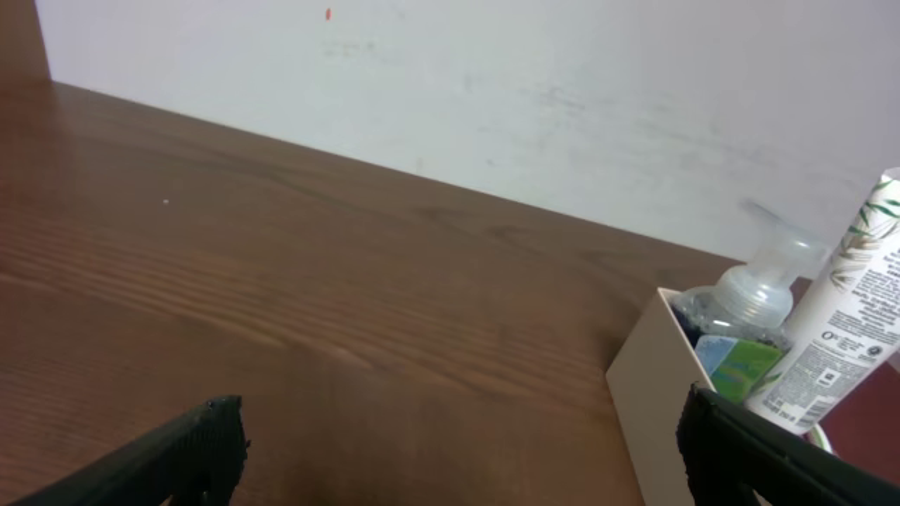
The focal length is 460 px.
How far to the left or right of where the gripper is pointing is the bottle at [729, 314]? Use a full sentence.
Taken left-right from the claw, the bottle at [729, 314] is located 6.8 inches right.
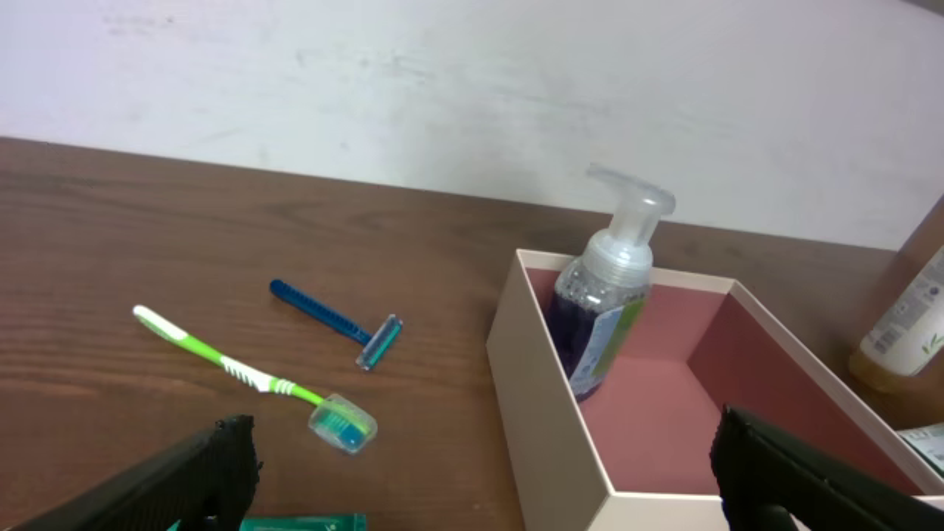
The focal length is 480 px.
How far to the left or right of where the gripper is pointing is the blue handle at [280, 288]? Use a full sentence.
Taken left-right from the claw, the blue handle at [280, 288] is located 6.1 inches left.
